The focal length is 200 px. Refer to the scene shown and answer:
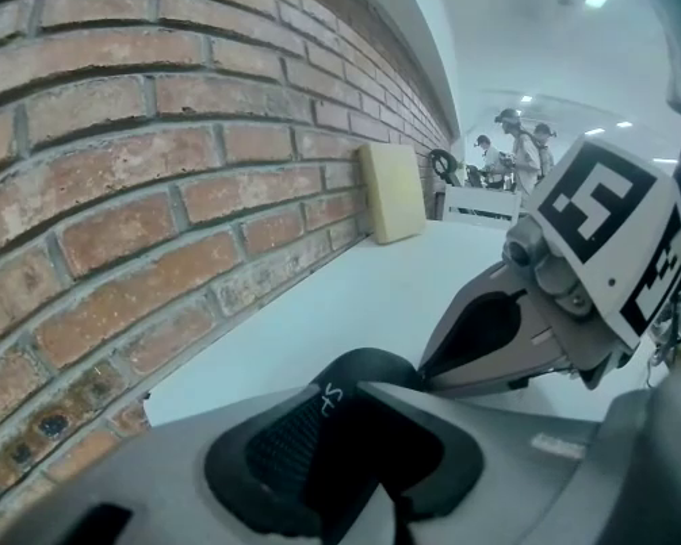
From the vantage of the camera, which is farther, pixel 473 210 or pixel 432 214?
pixel 432 214

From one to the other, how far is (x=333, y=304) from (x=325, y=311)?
18mm

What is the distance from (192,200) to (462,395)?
295mm

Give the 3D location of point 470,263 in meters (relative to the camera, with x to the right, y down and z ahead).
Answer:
(0.256, -0.022, 0.370)

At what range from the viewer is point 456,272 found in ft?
1.112

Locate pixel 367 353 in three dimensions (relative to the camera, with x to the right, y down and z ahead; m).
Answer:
(0.018, 0.054, 0.128)

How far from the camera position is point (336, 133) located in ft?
1.174

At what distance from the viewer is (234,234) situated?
0.749ft

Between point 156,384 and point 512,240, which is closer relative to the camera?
point 512,240

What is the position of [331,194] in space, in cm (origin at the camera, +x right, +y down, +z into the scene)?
(-1.7, -14.9, 37.7)

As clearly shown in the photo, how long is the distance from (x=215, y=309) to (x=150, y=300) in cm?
7.6

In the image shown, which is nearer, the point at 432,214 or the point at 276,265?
the point at 276,265

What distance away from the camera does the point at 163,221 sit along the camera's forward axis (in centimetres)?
15.6

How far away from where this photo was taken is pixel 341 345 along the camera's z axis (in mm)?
213

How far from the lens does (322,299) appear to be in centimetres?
29.3

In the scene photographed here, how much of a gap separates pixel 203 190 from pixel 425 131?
4.080 ft

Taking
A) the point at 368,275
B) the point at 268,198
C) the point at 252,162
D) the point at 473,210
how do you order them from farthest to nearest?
the point at 473,210
the point at 368,275
the point at 268,198
the point at 252,162

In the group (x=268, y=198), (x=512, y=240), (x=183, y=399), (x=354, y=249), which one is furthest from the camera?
(x=354, y=249)

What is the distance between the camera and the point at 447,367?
0.430 feet

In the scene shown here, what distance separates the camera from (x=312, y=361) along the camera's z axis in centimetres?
19.5

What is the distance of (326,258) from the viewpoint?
39.9 centimetres

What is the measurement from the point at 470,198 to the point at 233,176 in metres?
1.027

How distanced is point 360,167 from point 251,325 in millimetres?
408
